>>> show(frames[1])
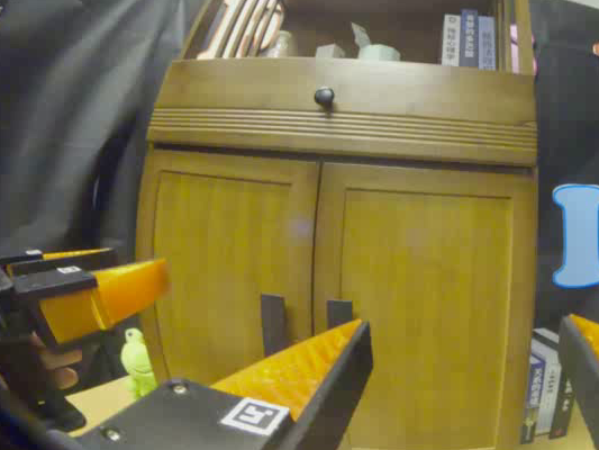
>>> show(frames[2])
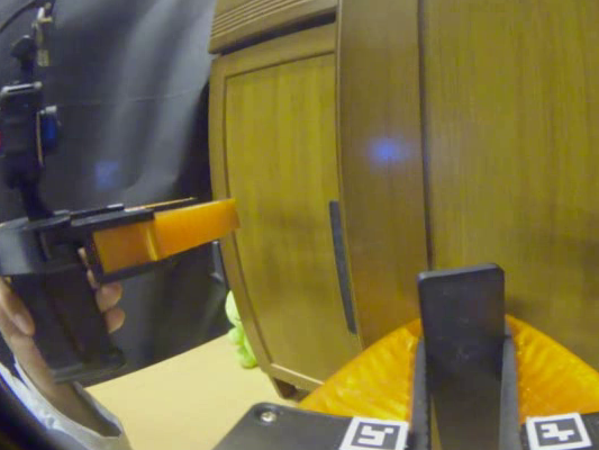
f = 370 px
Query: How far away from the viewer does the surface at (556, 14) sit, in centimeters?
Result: I'd say 9.4 cm.
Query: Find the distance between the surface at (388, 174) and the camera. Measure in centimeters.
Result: It's about 13.0 cm away.
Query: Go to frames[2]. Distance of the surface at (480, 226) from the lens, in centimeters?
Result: I'd say 12.9 cm.
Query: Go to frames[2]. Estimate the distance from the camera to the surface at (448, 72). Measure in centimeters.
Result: About 11.8 cm.
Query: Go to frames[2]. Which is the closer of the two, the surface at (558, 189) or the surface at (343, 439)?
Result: The closer one is the surface at (343, 439).
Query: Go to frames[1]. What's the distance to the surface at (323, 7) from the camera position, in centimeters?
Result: Close to 88.2 cm.
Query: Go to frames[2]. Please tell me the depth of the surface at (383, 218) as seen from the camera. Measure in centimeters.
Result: Around 13.6 cm.
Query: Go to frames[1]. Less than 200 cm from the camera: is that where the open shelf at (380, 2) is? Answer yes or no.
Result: Yes
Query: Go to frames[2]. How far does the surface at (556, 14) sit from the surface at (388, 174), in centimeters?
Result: Around 10.6 cm.
